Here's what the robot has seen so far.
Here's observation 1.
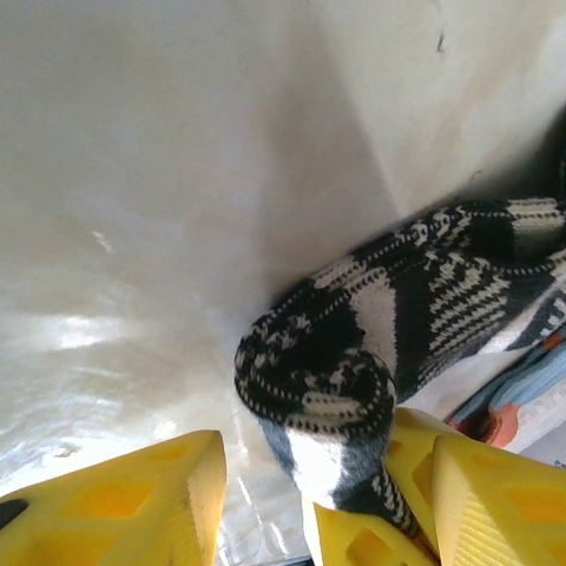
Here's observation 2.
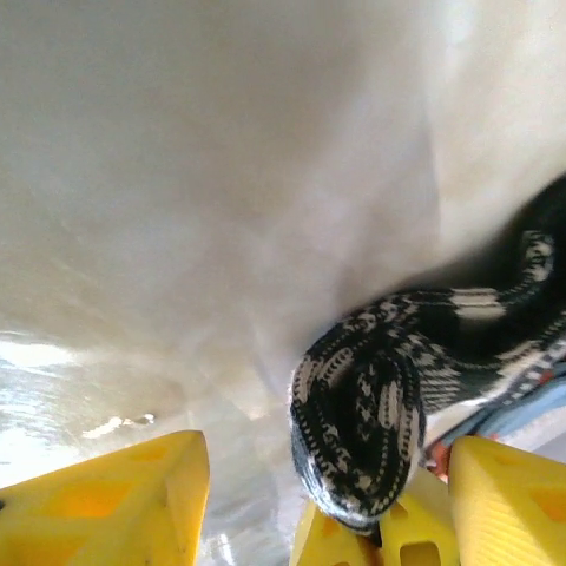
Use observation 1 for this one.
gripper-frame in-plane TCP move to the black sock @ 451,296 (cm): right 2.7, then up 2.4
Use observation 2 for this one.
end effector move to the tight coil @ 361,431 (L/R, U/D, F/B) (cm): right 0.7, then up 0.5, then forward 0.2
